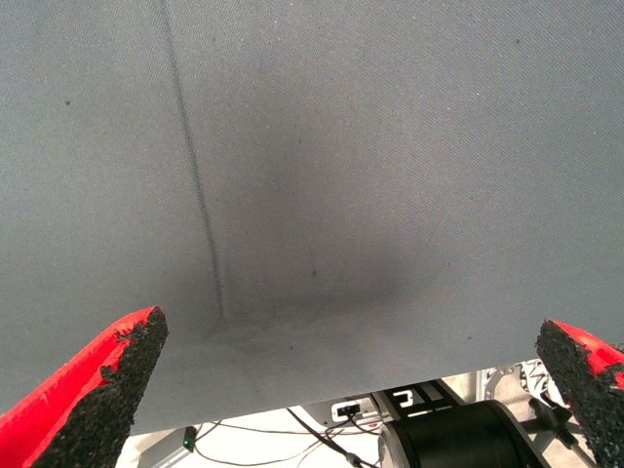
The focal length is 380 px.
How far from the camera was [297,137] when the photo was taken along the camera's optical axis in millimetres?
169

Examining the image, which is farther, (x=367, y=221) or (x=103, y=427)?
(x=367, y=221)

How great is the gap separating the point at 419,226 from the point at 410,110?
57 millimetres

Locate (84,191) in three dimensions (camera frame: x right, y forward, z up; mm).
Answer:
(-100, 161, 20)

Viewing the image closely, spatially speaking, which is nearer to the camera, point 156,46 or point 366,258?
point 156,46

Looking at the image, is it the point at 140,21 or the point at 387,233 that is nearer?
the point at 140,21

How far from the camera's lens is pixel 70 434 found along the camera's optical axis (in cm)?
6.1

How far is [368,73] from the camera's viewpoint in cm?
16.5

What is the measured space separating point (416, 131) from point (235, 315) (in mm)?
126

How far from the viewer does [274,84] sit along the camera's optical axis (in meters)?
0.159

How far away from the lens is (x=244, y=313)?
193mm

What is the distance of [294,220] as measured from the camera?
181mm

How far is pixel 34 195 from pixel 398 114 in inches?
6.36

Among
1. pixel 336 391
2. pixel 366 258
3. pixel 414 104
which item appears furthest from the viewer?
pixel 336 391

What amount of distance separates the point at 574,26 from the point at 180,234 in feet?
0.675

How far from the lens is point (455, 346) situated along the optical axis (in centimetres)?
22.4

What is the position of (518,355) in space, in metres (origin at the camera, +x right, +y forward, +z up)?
(0.125, 0.235, -0.073)

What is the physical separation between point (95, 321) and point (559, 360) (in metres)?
0.189

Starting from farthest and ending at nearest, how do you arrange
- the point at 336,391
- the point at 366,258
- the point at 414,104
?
the point at 336,391 → the point at 366,258 → the point at 414,104

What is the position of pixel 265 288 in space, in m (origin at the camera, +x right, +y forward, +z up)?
(-0.026, 0.190, -0.025)

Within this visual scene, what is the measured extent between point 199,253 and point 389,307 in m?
0.104

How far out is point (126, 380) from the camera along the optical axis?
76 mm

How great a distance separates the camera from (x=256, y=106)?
161 millimetres
